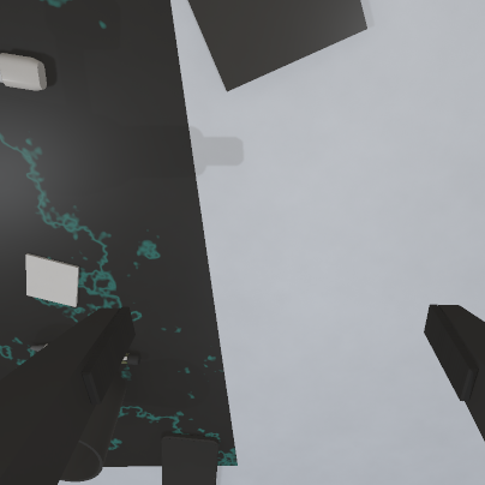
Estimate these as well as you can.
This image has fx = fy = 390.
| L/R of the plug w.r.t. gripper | left |
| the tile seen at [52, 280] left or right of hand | left |
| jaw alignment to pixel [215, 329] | 67 millimetres left and 188 millimetres down |
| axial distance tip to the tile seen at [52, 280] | 243 millimetres |
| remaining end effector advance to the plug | 228 millimetres |
